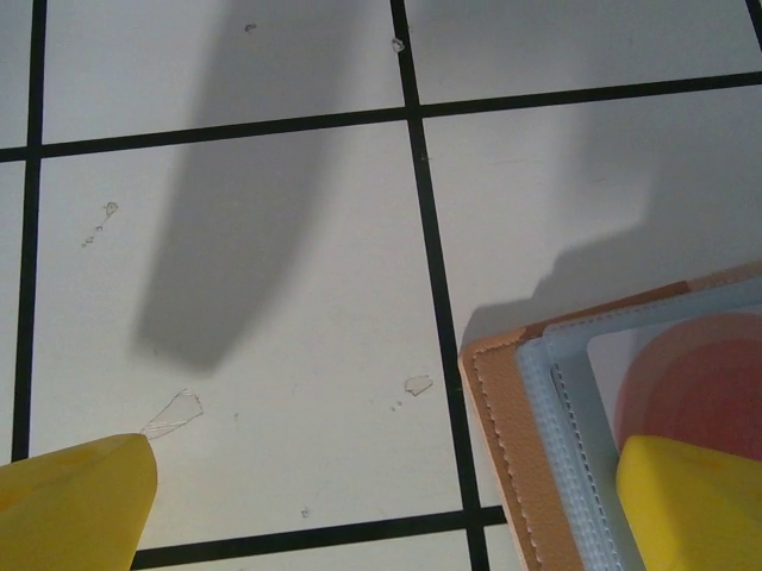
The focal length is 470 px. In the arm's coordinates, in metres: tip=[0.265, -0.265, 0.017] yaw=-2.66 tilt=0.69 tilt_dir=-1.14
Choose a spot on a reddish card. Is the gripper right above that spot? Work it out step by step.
Reddish card: at (691, 381)
Where the gripper would land: (383, 452)
Error right in the picture ≈ 0.064 m
Error up in the picture ≈ 0.015 m
Picture right, in the arm's axes = (cos(yaw), sin(yaw)) = (cos(-2.66), sin(-2.66)) = (-0.886, -0.463)
Picture up, in the arm's axes = (-sin(yaw), cos(yaw)) = (0.463, -0.886)
Move = error right · picture right + error up · picture up = 0.064 · (-0.886, -0.463) + 0.015 · (0.463, -0.886) = (-0.050, -0.043) m
Target = tip + move = (0.265, -0.265) + (-0.050, -0.043) = (0.215, -0.308) m
Length of the move = √((-0.050)² + (-0.043)²) = 0.066 m
Lined up (within 0.02 m)? 0.066 ≥ 0.02, so no
